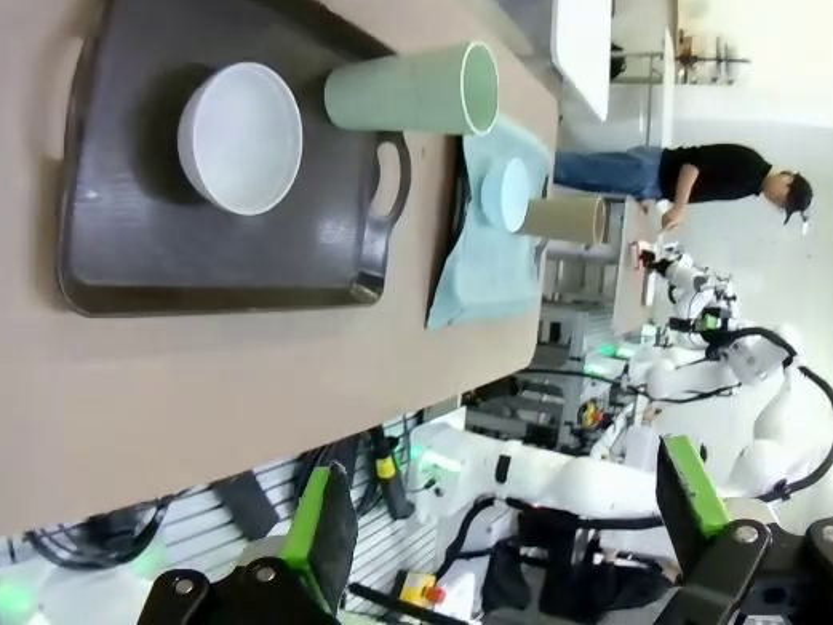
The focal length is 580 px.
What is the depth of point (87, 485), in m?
0.373
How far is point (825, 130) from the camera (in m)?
3.122
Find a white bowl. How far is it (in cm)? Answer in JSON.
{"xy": [240, 128], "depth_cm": 45.0}
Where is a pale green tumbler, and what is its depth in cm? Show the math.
Location: (438, 90)
Edge pixels: (411, 55), (411, 130)
Size in the image = 130 - 55 = 75 px
Actual size ≈ 7.1 cm
Depth = focal length × actual size / size in the image = 580 × 7.1 / 75 = 54.9 cm
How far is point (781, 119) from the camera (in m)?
3.207
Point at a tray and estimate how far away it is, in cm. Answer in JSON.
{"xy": [191, 10], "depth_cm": 42.5}
